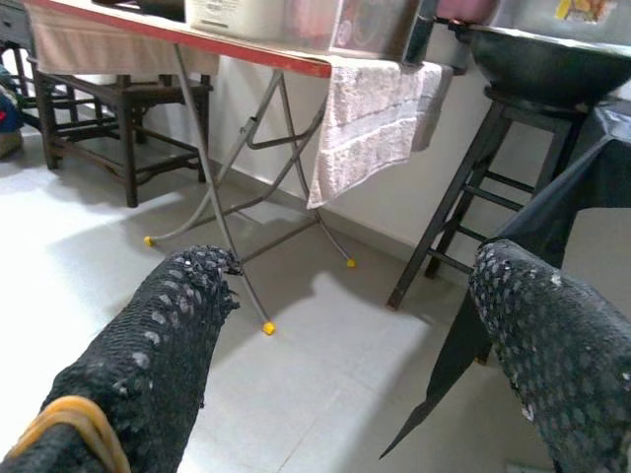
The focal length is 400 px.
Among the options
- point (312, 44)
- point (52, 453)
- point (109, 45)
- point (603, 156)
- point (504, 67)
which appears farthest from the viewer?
point (109, 45)

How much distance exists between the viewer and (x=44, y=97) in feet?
4.836

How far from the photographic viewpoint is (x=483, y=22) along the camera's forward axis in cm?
96.6

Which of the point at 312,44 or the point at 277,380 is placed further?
the point at 277,380

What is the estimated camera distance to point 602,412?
0.064 m

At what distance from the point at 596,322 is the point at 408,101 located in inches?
32.90

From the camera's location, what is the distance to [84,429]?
6.8cm

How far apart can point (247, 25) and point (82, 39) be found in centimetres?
65.7

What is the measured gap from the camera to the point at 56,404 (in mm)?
69

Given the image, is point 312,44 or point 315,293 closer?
point 312,44

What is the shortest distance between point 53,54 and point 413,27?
872mm

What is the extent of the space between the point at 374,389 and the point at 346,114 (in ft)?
2.240

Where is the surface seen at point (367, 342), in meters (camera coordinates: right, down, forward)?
(0.138, 0.303, 1.126)

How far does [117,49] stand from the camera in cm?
111.8

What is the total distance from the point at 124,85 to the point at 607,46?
4.183 feet

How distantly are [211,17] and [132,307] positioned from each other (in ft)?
2.321

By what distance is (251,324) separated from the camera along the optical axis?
1.108m

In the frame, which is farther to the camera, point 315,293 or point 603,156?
point 315,293

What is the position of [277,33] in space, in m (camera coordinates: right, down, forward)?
(-0.064, -0.320, 0.642)

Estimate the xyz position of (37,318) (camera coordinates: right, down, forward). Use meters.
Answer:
(-0.696, 0.212, 1.003)

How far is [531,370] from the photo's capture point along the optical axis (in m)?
0.077

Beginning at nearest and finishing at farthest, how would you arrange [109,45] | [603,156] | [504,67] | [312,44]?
[603,156], [312,44], [504,67], [109,45]

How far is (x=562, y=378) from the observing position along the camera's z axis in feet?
0.226
